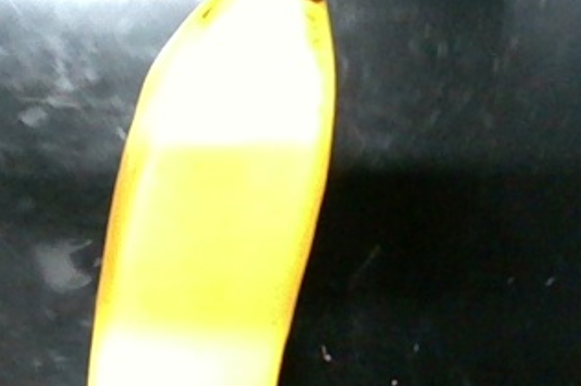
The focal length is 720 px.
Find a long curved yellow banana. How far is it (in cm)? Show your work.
Pixel: (221, 173)
Edges: (103, 260), (296, 297)
Span in pixels = √((296 − 103)² + (297 − 260)²) = 197 px
Actual span ≈ 3.3 cm
Distance = focal length × actual span / span in pixels = 720 × 3.3 / 197 = 12.1 cm
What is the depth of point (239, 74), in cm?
11.2
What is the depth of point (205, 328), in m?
0.116
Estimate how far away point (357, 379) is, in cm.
16.3
